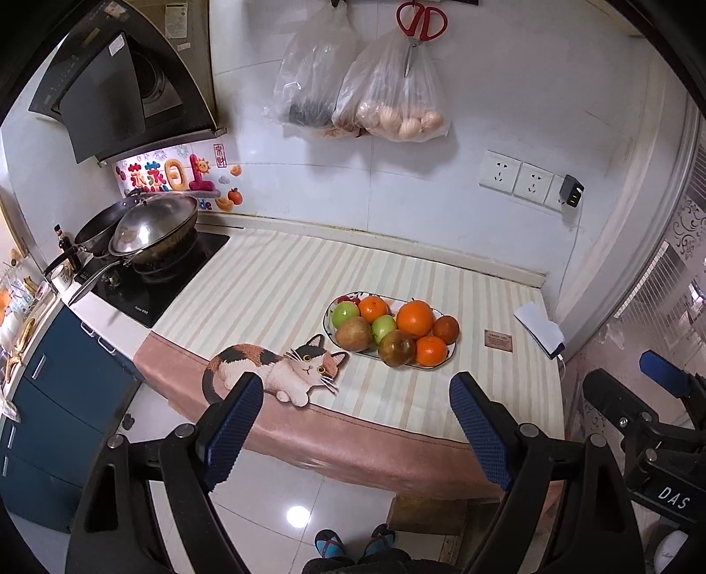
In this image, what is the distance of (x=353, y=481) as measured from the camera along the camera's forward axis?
0.47 metres

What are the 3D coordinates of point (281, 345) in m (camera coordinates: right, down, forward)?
(-0.155, 0.096, 0.553)

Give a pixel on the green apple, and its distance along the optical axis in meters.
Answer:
[344, 314], 0.537 meters

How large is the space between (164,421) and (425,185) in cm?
158.4

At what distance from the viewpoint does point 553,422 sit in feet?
1.36

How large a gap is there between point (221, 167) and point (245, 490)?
128.5cm

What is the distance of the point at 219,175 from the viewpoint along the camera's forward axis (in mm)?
741

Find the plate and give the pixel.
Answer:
(441, 312)

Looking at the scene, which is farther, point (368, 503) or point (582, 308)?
point (368, 503)

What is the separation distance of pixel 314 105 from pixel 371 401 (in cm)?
58.2

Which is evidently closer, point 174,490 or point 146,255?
point 174,490

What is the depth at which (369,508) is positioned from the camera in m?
0.90

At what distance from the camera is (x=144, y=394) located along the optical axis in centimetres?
115.9

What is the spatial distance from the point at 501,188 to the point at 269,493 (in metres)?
1.38

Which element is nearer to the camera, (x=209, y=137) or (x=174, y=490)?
(x=174, y=490)

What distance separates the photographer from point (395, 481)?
1.320 feet

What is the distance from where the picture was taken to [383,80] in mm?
391

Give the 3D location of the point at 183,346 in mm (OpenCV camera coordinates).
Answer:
(-396, 109, 532)

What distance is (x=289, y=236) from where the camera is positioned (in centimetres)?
82.3
